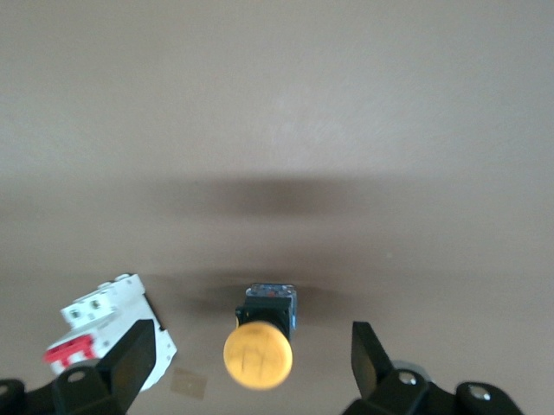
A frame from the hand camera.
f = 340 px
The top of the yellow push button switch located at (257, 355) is eight centimetres above the table.
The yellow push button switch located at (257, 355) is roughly four centimetres across.
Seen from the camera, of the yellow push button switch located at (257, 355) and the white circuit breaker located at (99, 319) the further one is the white circuit breaker.
